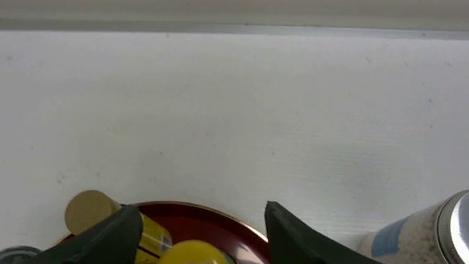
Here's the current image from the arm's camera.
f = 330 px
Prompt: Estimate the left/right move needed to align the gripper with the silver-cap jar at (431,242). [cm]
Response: 13.4 to the right

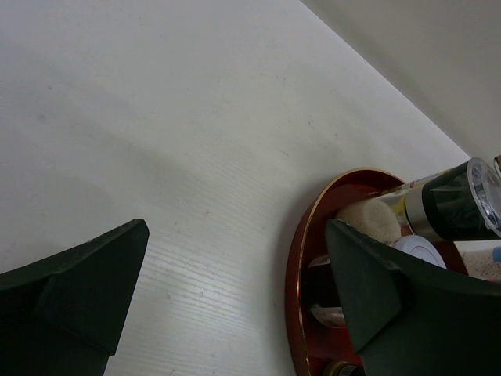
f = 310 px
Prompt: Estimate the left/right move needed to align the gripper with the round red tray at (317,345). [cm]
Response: 6.6 to the right

